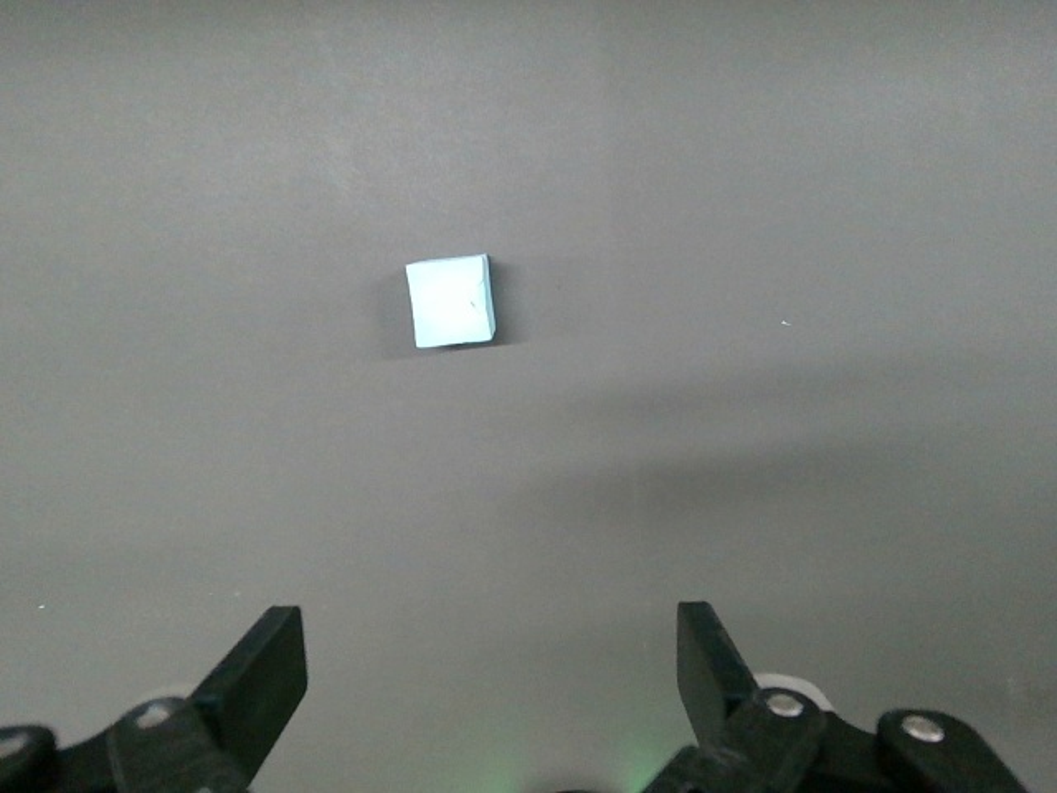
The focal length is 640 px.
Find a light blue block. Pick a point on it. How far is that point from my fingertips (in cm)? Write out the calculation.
Where the fingertips would meet: pixel (493, 645), depth: about 16.4 cm
Light blue block: pixel (453, 313), depth: about 48.2 cm
Ahead = object depth - fingertip depth = 48.2 - 16.4 = 31.8 cm
Right of the fingertips: about -5.0 cm
Down from the fingertips: about -13.0 cm
Total distance = sqrt(ahead^2 + right^2 + down^2) = sqrt(31.8^2 + (-5.0)^2 + (-13.0)^2) = 34.7 cm
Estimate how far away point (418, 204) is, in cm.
51.9
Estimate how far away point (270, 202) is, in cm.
51.8
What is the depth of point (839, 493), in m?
0.579
